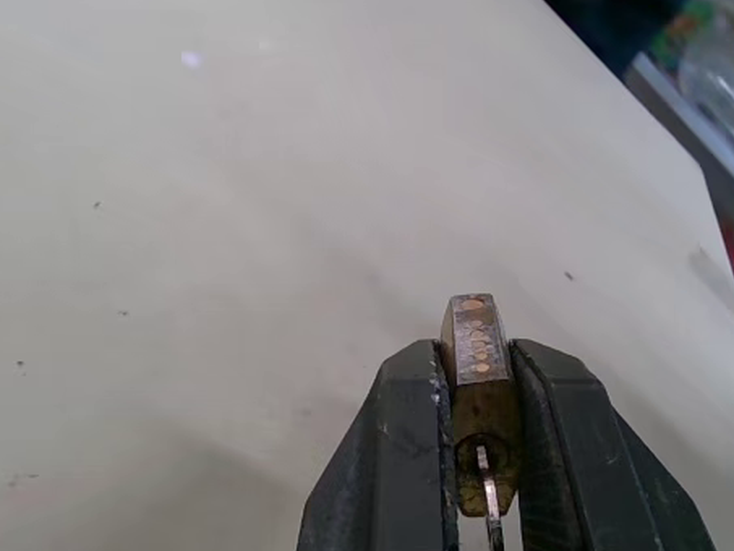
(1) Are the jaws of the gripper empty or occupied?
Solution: Occupied
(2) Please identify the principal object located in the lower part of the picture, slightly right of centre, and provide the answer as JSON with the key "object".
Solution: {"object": "brass padlock"}
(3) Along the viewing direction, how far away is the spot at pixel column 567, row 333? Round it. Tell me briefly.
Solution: Maybe 0.22 m.
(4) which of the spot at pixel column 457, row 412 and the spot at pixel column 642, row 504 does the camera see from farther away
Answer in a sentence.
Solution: The spot at pixel column 457, row 412 is more distant.
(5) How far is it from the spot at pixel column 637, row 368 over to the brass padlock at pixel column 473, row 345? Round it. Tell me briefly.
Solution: About 0.16 m, straight-line.
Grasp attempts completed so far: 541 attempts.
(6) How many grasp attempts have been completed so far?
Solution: 541 attempts
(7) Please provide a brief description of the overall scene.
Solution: A dark gripper holds a brass-coloured lock with a thin metal key in its keyhole. Beneath it is a pale, smooth surface bearing a few small dark marks. Blurred items are visible beyond the edge of the surface in the upper right.
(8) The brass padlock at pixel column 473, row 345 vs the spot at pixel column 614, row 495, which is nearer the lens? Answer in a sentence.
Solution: Pretty sure it's the spot at pixel column 614, row 495.
